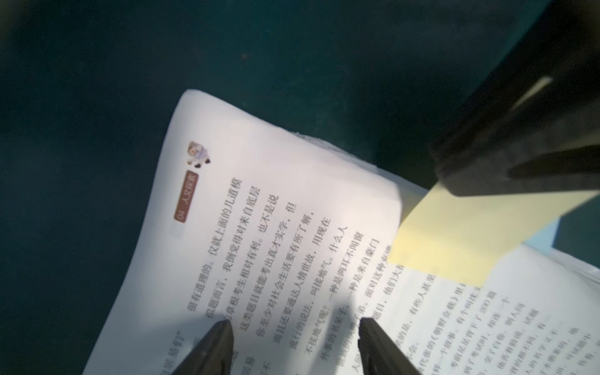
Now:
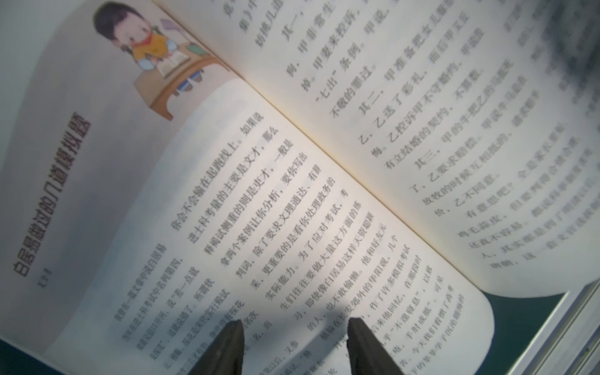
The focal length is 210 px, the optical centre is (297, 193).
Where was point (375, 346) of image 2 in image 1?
on the gripper
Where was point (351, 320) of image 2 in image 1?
on the gripper
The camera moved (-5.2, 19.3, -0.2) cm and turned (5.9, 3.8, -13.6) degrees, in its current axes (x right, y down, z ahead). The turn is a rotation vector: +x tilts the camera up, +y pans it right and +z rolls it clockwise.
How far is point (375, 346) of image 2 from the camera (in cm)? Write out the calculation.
Match in image 1: it moves with the camera, so can't triangulate
Estimated depth ≈ 7.1 cm
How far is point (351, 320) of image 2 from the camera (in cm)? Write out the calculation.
Match in image 1: it moves with the camera, so can't triangulate
Estimated depth ≈ 8.7 cm
